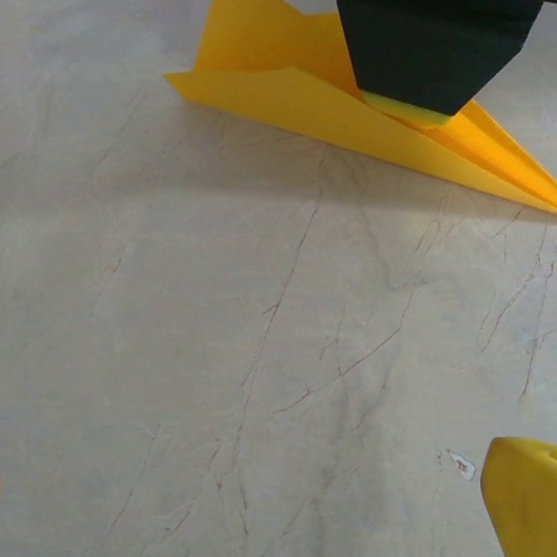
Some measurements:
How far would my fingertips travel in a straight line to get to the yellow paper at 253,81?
Approximately 18.6 centimetres.
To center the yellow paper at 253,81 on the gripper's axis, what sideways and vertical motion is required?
Right: 0.9 centimetres, up: 5.8 centimetres.
